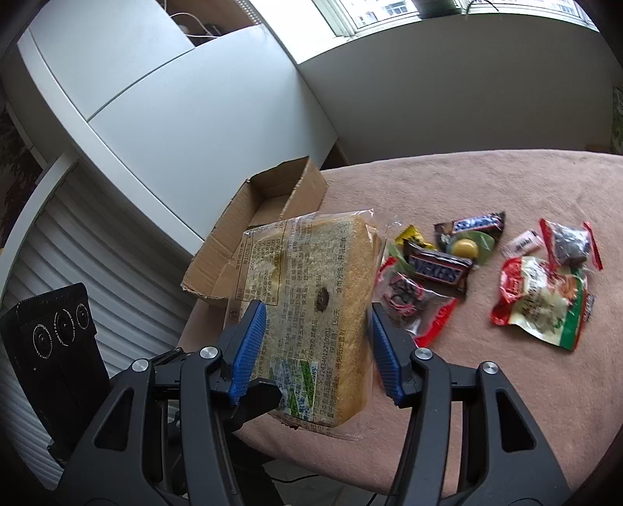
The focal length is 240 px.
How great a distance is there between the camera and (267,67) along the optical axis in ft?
1.797

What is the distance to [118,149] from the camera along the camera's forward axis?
287 millimetres

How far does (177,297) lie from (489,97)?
1018mm

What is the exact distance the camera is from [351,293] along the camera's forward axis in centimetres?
10.2

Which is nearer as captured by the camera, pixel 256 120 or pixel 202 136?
pixel 202 136

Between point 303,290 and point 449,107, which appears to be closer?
point 303,290

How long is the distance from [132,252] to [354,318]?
525 millimetres

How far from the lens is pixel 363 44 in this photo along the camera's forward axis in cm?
50.4

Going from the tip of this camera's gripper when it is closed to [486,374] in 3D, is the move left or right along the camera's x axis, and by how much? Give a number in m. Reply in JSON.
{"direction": "right", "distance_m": 0.058}

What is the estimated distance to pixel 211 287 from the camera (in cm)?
38.3

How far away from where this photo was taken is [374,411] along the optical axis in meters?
0.162

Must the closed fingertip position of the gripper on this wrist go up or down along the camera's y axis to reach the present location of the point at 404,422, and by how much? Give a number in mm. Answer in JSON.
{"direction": "down", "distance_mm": 105}

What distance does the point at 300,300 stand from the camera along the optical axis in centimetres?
11.3

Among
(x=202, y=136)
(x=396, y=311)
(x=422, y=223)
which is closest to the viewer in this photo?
(x=396, y=311)

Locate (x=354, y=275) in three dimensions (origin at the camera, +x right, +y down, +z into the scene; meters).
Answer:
(0.019, 0.013, 0.104)

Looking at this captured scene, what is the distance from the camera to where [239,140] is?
503 millimetres

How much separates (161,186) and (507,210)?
1.718 ft

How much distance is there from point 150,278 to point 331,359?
526 mm

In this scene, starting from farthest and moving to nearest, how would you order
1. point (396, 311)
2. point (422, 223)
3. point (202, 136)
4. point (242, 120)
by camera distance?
point (242, 120)
point (202, 136)
point (422, 223)
point (396, 311)

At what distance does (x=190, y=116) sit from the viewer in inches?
15.65

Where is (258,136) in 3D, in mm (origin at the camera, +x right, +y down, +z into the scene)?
(-136, -272, 546)

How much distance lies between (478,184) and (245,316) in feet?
0.978

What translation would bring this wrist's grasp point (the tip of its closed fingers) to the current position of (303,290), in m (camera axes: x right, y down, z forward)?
(-0.005, -0.015, -0.016)

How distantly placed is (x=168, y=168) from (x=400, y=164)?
16.05 inches

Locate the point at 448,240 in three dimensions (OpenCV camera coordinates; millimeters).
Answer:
(138, -5, 217)

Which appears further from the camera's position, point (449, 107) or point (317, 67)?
point (317, 67)

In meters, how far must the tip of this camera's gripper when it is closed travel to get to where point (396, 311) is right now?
0.093
